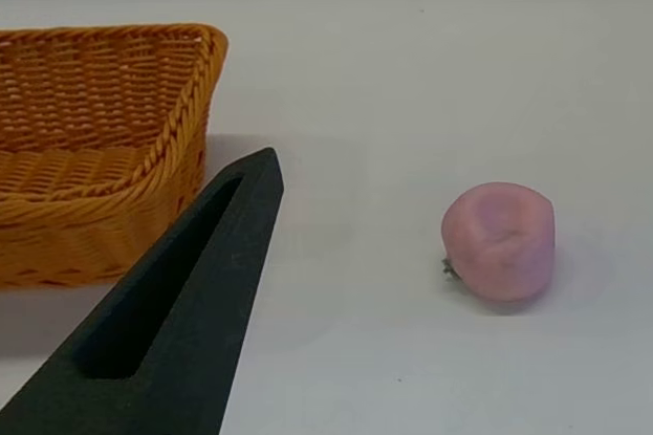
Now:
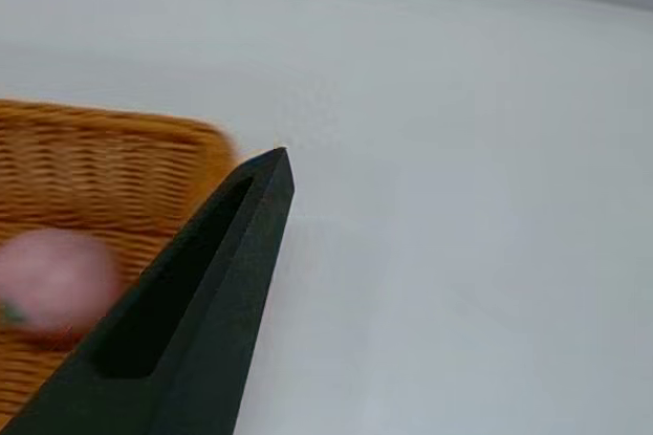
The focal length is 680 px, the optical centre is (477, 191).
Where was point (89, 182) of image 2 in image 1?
[105, 96]
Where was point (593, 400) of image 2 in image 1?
[603, 218]
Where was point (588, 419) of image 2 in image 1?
[600, 232]
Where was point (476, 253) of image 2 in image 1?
[470, 134]
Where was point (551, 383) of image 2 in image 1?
[557, 210]
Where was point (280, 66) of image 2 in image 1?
[280, 45]
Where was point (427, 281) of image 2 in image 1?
[424, 156]
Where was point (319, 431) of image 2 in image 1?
[323, 268]
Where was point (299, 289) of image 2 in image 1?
[301, 176]
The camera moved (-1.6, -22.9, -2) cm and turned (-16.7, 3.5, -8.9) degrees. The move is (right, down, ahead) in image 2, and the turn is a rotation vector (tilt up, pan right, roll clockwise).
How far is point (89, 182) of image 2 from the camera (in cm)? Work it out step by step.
Match in image 1: (105, 96)
Lens distortion: small
Corrected for the turn = (105, 96) rotated by (16.7, -3.5, 8.9) degrees = (44, -200)
Disparity in y = -200 - 182 = -382 px
Pixels from centre = -200 - 191 = -391 px
Depth = (focal length · move down - pixels from centre · move ahead) / disparity = (680 · (-22.9) - (-391) · (-2)) / (-382) = (-15572 - 782) / (-382) = -16354 / (-382) = 42.8 cm
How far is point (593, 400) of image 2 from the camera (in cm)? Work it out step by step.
Match in image 1: (603, 218)
Lens distortion: small
Corrected for the turn = (603, 218) rotated by (16.7, -3.5, 8.9) degrees = (573, 34)
Disparity in y = 34 - 400 = -366 px
Pixels from centre = 34 - 191 = -157 px
Depth = (focal length · move down - pixels from centre · move ahead) / disparity = (680 · (-22.9) - (-157) · (-2)) / (-366) = (-15572 - 314) / (-366) = -15886 / (-366) = 43.4 cm
